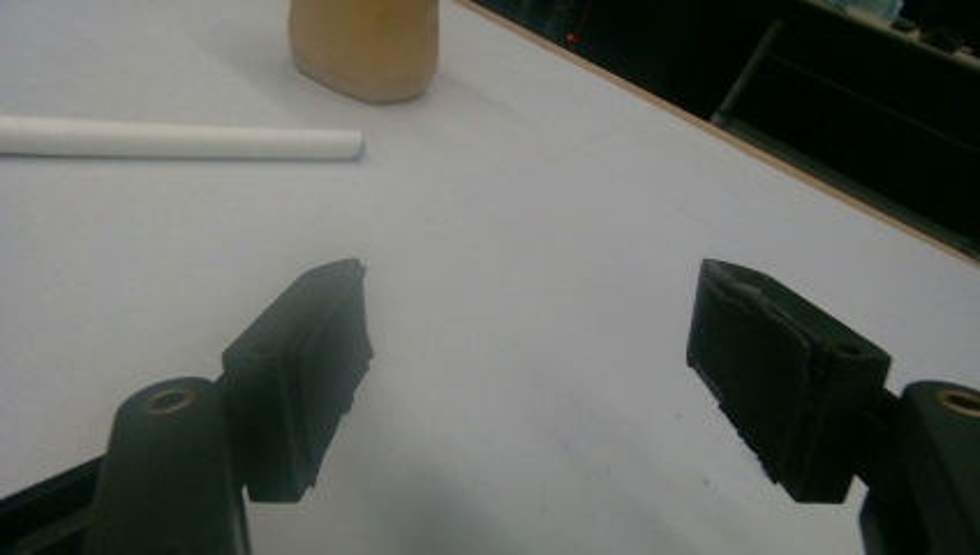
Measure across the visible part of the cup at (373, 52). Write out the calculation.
Real size ≈ 7.9 cm
Endpoints: (292, 52), (437, 52)
Apparent size = 437 - 292 = 145 px
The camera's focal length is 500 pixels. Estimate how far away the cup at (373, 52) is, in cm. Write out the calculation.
Depth = focal length × real size / apparent size = 500 × 7.9 / 145 = 27.2 cm
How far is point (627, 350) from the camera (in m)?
0.187
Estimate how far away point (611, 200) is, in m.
0.271
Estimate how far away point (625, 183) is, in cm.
29.0
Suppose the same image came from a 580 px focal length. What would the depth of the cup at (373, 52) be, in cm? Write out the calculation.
Depth = focal length × real size / apparent size = 580 × 7.9 / 145 = 31.6 cm
